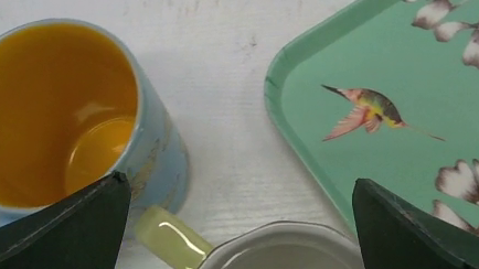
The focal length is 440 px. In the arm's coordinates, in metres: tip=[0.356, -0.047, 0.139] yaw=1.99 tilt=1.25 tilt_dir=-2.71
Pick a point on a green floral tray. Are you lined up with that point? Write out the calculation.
Green floral tray: pixel (451, 85)
Spot straight below the gripper: (250, 237)
Offset right in the image ≈ 0.134 m
Offset up in the image ≈ 0.100 m
Image right, in the arm's axes = (cos(yaw), sin(yaw)) = (cos(1.99), sin(1.99)) = (-0.407, 0.913)
Image up, in the arm's axes = (-sin(yaw), cos(yaw)) = (-0.913, -0.407)
Move = offset right * image right + offset up * image up = 0.134 * (-0.407, 0.913) + 0.100 * (-0.913, -0.407) = (-0.146, 0.082) m
New position = tip + move = (0.356, -0.047) + (-0.146, 0.082) = (0.210, 0.035) m
Length of the move = sqrt((-0.146)^2 + 0.082^2) = 0.167 m
Lined up (within 0.02 m)? 0.167 >= 0.02, so no
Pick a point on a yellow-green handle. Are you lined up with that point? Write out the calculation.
Yellow-green handle: pixel (162, 232)
Spot straight below the gripper: (250, 237)
Offset right in the image ≈ -0.030 m
Offset up in the image ≈ -0.012 m
Image right, in the arm's axes = (cos(yaw), sin(yaw)) = (cos(1.99), sin(1.99)) = (-0.407, 0.913)
Image up, in the arm's axes = (-sin(yaw), cos(yaw)) = (-0.913, -0.407)
Move = offset right * image right + offset up * image up = -0.030 * (-0.407, 0.913) + (-0.012) * (-0.913, -0.407) = (0.023, -0.023) m
New position = tip + move = (0.356, -0.047) + (0.023, -0.023) = (0.379, -0.070) m
Length of the move = sqrt(0.023^2 + (-0.023)^2) = 0.033 m
Lined up (within 0.02 m)? 0.033 >= 0.02, so no
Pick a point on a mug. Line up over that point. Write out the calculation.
Mug: pixel (52, 109)
Spot straight below the gripper: (250, 237)
Offset right in the image ≈ -0.106 m
Offset up in the image ≈ 0.058 m
Image right, in the arm's axes = (cos(yaw), sin(yaw)) = (cos(1.99), sin(1.99)) = (-0.407, 0.913)
Image up, in the arm's axes = (-sin(yaw), cos(yaw)) = (-0.913, -0.407)
Move = offset right * image right + offset up * image up = -0.106 * (-0.407, 0.913) + 0.058 * (-0.913, -0.407) = (-0.010, -0.120) m
New position = tip + move = (0.356, -0.047) + (-0.010, -0.120) = (0.346, -0.167) m
Length of the move = sqrt((-0.010)^2 + (-0.120)^2) = 0.120 m
Lined up before the move (within 0.02 m)? 0.120 >= 0.02, so no
